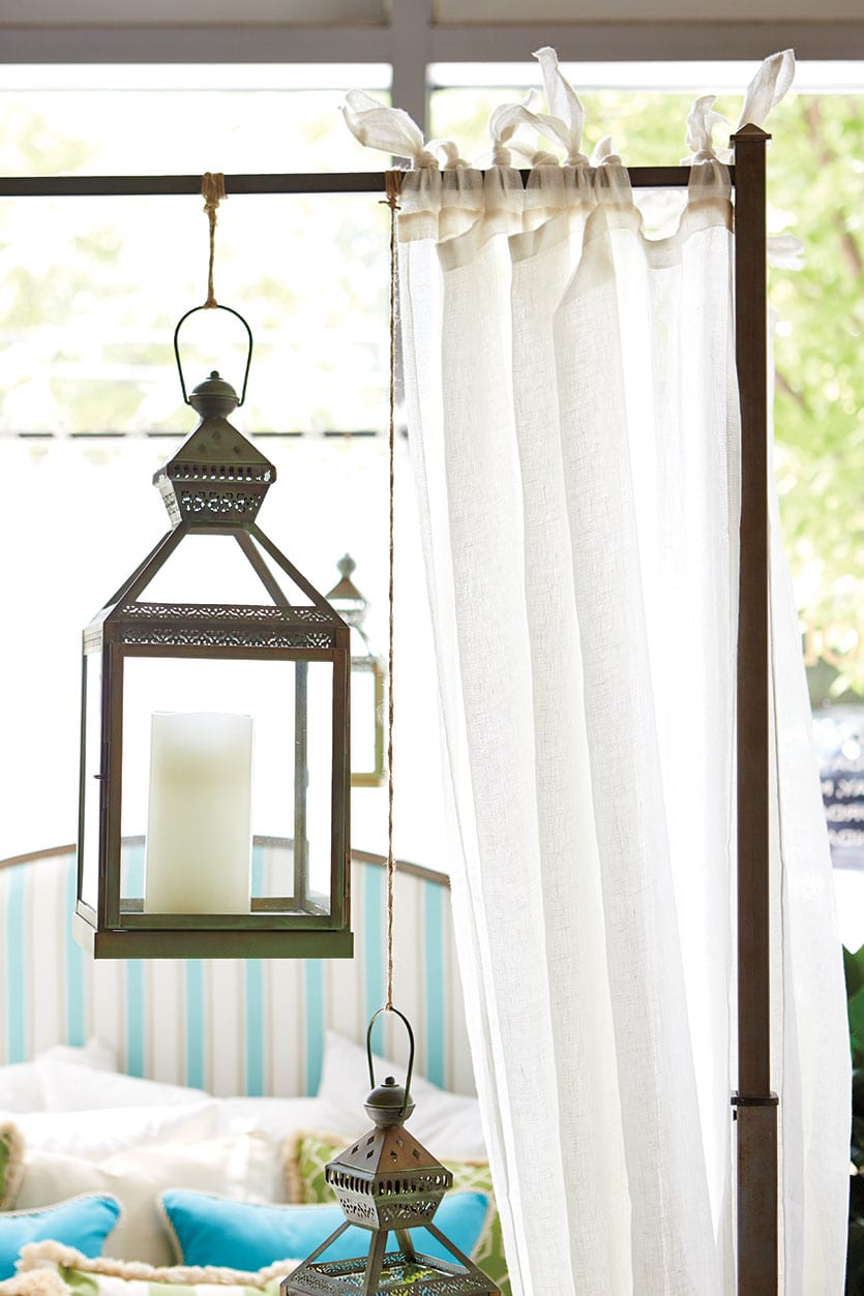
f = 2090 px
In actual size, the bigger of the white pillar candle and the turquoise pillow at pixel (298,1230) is the turquoise pillow.
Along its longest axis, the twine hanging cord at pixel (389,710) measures 0.93 m.
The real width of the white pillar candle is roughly 0.10 m.
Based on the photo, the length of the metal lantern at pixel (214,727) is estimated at 0.66 m.
